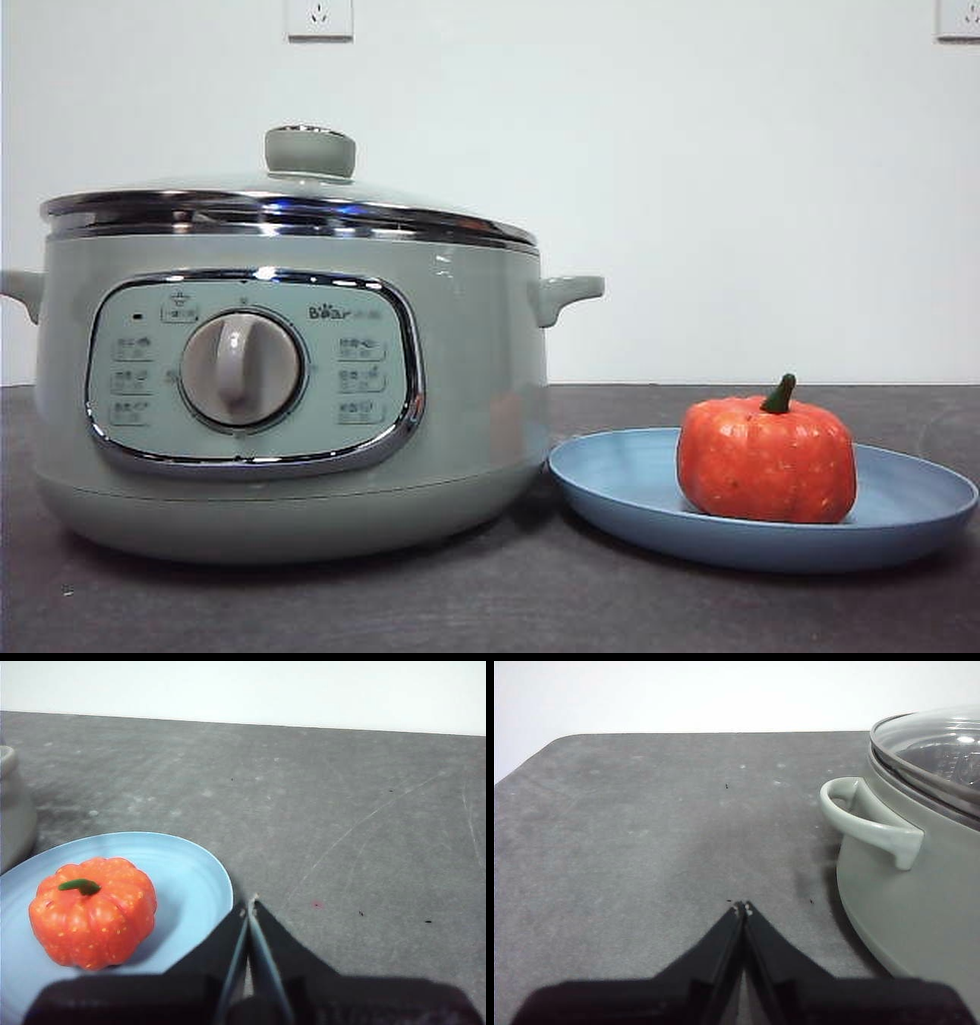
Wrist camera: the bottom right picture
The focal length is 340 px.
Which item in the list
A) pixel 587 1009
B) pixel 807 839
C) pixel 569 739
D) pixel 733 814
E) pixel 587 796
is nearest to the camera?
pixel 587 1009

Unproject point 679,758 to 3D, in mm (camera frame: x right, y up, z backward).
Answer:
(-113, 149, -610)

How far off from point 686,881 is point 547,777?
0.348 m

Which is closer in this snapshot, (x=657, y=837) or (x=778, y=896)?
(x=778, y=896)

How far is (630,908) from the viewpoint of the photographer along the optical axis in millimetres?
301

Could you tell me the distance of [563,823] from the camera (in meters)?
0.420

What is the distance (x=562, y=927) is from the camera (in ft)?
0.927

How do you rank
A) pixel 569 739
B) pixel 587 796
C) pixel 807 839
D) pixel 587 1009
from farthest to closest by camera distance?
pixel 569 739
pixel 587 796
pixel 807 839
pixel 587 1009

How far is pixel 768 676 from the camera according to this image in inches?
27.20

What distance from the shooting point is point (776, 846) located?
1.252 feet

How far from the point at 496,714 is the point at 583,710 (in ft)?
0.572

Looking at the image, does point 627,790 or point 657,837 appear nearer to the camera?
point 657,837

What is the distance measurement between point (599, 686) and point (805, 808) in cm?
50.2

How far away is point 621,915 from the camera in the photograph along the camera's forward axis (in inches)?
11.50

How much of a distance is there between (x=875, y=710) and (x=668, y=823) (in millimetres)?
557

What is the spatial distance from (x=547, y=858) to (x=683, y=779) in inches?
9.31

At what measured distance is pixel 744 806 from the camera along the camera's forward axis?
1.516 ft

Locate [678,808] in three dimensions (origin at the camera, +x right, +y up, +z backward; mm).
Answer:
(-85, 45, -453)

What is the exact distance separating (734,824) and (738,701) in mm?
400

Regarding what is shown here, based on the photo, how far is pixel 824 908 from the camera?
0.302 meters

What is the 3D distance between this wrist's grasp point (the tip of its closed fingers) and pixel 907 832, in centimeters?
10.0

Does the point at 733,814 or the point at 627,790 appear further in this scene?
the point at 627,790

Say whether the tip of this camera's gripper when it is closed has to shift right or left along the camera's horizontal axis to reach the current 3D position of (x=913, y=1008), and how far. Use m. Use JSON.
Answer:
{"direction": "right", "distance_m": 0.026}

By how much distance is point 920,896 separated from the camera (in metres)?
0.187

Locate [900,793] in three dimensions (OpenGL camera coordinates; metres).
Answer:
(0.087, 0.028, -0.191)

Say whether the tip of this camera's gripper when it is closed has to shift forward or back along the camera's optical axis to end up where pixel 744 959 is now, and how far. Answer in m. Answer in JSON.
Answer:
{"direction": "back", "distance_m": 0.019}

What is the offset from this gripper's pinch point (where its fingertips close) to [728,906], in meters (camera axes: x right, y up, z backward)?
(-0.013, -0.029, -0.170)
